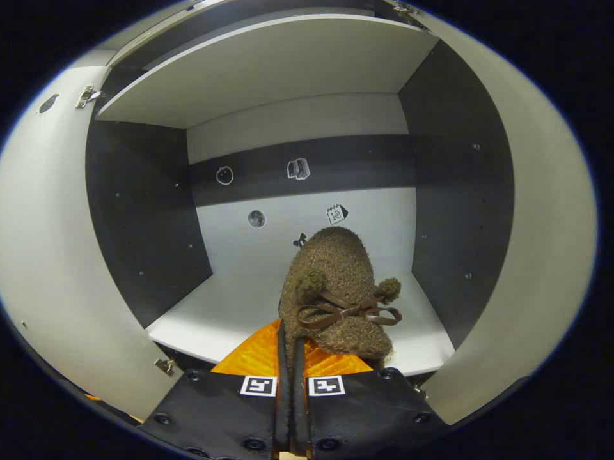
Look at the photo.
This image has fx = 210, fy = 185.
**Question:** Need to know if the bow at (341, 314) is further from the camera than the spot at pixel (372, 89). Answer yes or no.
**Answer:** no

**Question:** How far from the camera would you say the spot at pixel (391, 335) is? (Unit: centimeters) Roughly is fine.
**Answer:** Looking through the camera, the spot at pixel (391, 335) is about 24 centimeters away.

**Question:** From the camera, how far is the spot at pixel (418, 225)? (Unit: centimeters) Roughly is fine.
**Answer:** The range from the camera to the spot at pixel (418, 225) is 37 centimeters.

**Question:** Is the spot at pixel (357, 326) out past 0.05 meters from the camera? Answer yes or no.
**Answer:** yes

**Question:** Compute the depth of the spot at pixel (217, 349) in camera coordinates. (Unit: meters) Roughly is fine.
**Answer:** The spot at pixel (217, 349) lies at roughly 0.23 meters from the camera.

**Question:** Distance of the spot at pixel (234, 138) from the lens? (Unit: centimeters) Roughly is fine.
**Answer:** The spot at pixel (234, 138) lies at roughly 39 centimeters from the camera.

